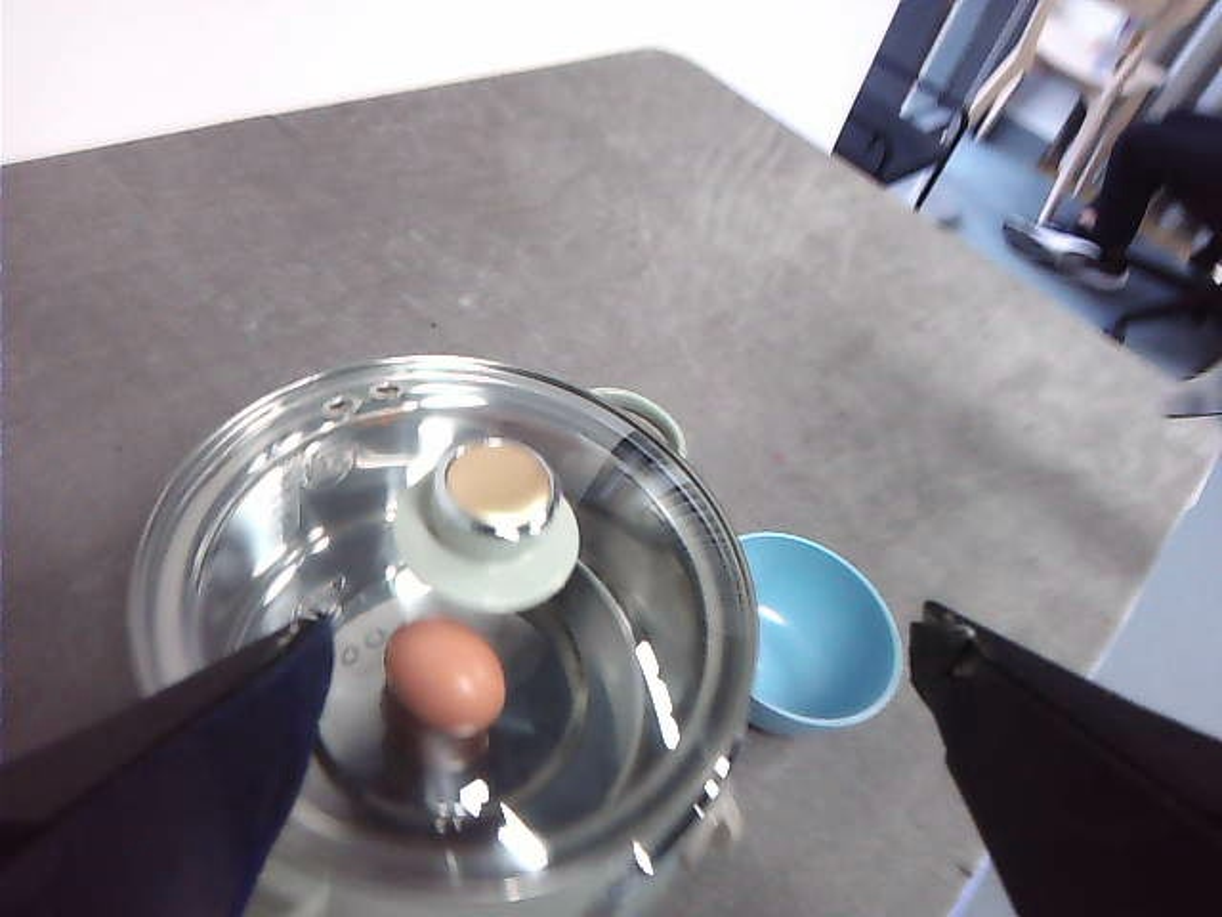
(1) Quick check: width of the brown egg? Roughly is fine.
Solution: Probably around 2 inches.
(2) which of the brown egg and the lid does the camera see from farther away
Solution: The brown egg lies farther out.
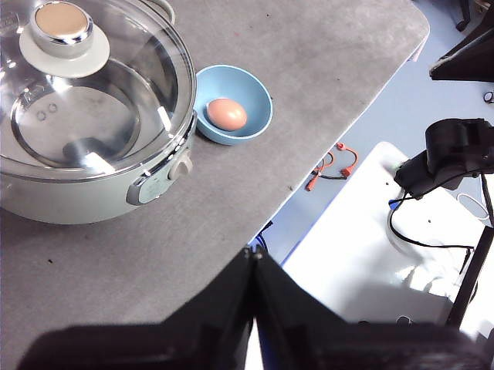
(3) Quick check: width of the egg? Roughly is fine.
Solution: Probably around 2 inches.
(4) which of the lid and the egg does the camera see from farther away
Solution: The egg lies farther out.
